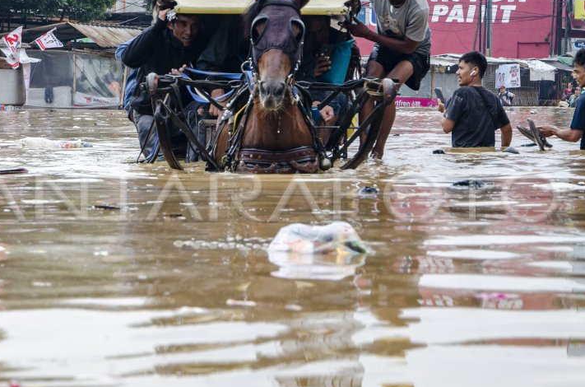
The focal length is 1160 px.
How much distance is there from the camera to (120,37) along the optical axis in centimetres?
3842

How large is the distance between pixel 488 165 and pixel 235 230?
477 cm

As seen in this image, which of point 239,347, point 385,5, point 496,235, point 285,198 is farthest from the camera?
point 385,5

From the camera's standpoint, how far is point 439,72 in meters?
46.7

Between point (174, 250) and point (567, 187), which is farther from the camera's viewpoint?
point (567, 187)

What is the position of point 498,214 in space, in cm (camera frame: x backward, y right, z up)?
(-571, 101, -10)

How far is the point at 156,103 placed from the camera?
28.0 feet

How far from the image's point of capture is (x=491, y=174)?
8507mm

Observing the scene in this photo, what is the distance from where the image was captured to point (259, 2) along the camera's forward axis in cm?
779

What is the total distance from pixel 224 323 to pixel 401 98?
41872mm

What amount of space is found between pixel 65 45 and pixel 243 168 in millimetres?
31920

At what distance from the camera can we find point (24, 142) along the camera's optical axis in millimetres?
12893

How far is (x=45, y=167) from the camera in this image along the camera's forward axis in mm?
9143

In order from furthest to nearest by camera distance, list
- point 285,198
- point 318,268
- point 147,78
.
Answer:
point 147,78 → point 285,198 → point 318,268

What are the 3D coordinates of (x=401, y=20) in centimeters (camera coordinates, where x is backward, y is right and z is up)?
(-984, 92, 146)

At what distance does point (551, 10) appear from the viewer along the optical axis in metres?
54.7

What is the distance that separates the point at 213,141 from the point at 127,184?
40.6 inches

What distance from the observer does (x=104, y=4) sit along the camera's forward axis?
1635 inches

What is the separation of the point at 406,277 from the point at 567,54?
5012 centimetres

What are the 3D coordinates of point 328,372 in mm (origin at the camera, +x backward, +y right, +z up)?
(-2462, 77, -379)

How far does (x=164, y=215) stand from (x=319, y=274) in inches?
77.8

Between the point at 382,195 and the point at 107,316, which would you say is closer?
the point at 107,316

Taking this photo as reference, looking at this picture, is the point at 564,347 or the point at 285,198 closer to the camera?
the point at 564,347
